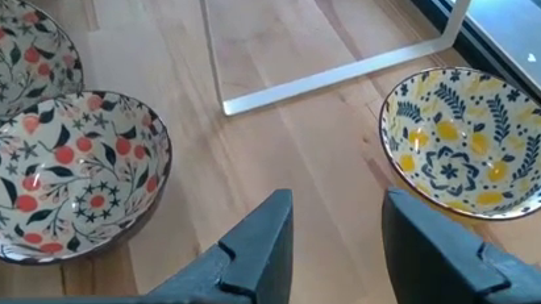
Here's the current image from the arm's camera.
Point (487, 252) sits 0.07 metres from the camera.
Point (13, 125) sits 0.29 metres from the camera.
Point (428, 267) sits 0.07 metres from the camera.
Point (220, 199) sits 0.31 metres from the camera.
Point (300, 130) sits 0.34 metres from the camera.
Point (120, 159) sits 0.31 metres from the camera.
